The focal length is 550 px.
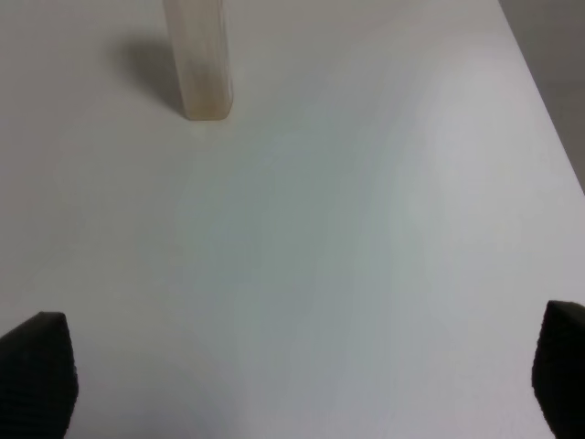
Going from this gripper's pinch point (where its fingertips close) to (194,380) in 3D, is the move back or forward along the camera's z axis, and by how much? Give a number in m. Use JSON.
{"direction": "forward", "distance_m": 0.217}

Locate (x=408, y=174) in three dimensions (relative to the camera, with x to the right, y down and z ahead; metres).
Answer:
(0.096, -0.040, 0.450)

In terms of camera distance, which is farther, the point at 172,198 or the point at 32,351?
the point at 172,198

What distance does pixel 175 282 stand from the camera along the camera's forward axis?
378 mm

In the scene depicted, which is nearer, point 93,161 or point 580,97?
point 93,161

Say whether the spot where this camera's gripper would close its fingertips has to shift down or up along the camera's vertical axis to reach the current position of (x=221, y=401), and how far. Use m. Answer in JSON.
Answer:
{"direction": "down", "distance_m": 0.076}

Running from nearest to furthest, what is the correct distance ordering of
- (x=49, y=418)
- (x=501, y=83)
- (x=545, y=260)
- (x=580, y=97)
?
1. (x=49, y=418)
2. (x=545, y=260)
3. (x=501, y=83)
4. (x=580, y=97)

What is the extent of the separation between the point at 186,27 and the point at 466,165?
0.816ft

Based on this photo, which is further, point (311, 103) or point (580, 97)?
point (580, 97)

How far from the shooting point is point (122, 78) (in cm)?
50.6

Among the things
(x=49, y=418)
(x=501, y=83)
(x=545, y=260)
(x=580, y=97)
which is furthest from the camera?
(x=580, y=97)

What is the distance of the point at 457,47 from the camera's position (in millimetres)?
556

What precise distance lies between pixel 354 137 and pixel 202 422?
0.27 meters

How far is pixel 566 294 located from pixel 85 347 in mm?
360

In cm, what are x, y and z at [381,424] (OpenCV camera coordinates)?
(5.4, 11.8, 32.6)

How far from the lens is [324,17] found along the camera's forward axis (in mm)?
577

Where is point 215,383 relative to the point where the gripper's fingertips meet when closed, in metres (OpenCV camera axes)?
(-0.051, 0.067, 0.217)

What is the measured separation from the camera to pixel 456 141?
475mm

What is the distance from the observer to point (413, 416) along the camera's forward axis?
0.33m

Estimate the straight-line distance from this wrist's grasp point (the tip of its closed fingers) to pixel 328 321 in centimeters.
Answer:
25.0

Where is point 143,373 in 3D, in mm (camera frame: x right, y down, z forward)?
(-89, 92, 338)

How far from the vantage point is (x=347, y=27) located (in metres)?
0.57

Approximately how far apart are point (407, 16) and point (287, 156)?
241mm

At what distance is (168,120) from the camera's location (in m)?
0.47

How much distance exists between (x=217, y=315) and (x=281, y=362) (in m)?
0.05

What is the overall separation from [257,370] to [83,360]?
244mm

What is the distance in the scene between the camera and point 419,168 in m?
0.45
